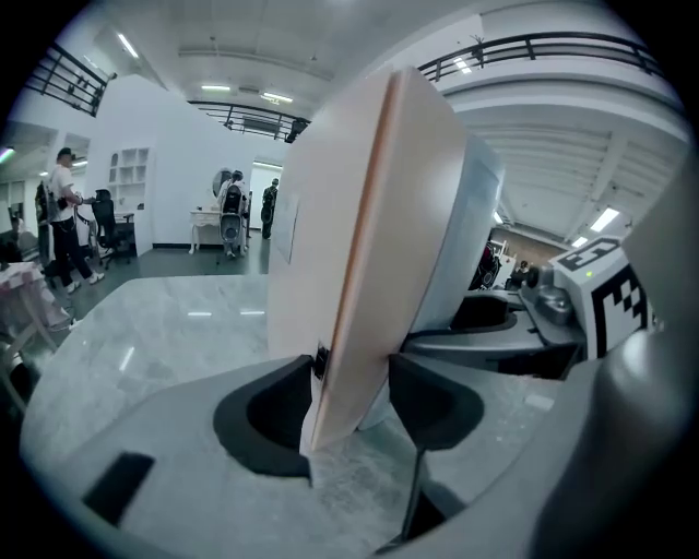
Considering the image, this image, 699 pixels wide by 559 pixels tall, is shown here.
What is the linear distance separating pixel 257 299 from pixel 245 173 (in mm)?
3451

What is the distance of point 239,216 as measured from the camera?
7.411 ft

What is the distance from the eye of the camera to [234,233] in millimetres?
2297

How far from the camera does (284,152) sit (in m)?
3.794

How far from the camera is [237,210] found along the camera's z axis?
221.9cm

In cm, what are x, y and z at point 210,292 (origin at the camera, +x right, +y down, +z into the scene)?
(-40.4, 5.5, 39.5)

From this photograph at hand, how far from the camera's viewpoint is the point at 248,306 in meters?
0.391

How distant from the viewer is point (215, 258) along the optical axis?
228.8 centimetres

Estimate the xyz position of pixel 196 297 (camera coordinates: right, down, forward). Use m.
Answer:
(-0.417, 0.066, 0.351)

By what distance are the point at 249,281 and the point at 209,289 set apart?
0.137 meters

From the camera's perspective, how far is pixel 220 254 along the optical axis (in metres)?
2.459

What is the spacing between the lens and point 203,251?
2.413m

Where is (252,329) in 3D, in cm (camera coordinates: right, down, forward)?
(-21.2, 12.3, 32.3)

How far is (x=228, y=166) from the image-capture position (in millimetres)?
2362
